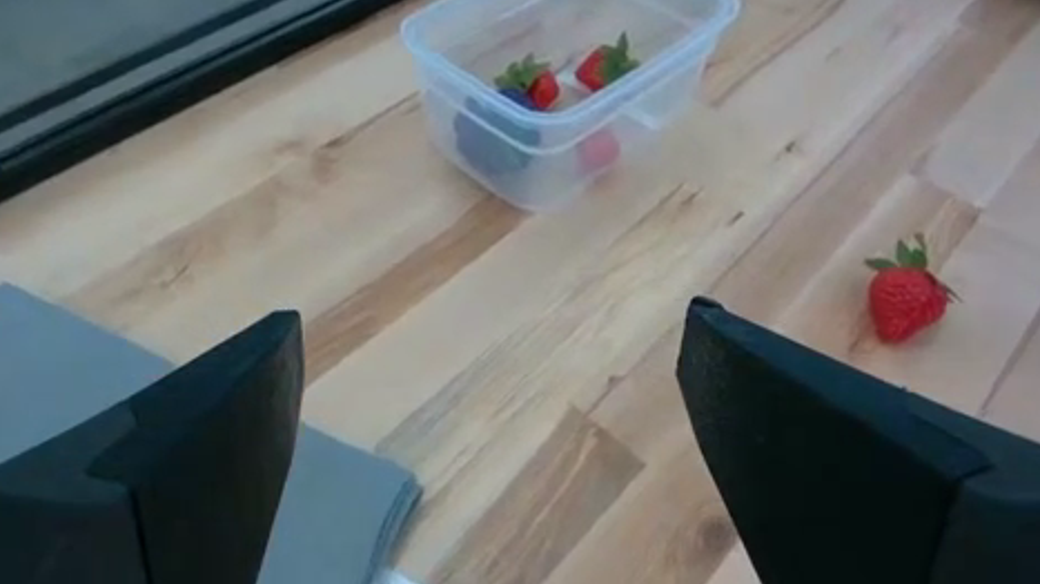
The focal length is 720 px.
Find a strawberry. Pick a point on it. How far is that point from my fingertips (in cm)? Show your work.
Where the fingertips would meet: pixel (485, 338), depth ≈ 11.0 cm
Strawberry: pixel (909, 297), depth ≈ 33.6 cm
Forward = object depth − fingertip depth = 33.6 − 11.0 = 22.6 cm
Right of the fingertips ≈ 22.1 cm
Down from the fingertips ≈ 2.1 cm
Total distance = √(forward² + right² + down²) = √(22.6² + 22.1² + 2.1²) = 31.7 cm
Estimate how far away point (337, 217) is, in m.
0.411
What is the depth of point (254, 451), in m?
0.084
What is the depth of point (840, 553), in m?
0.070
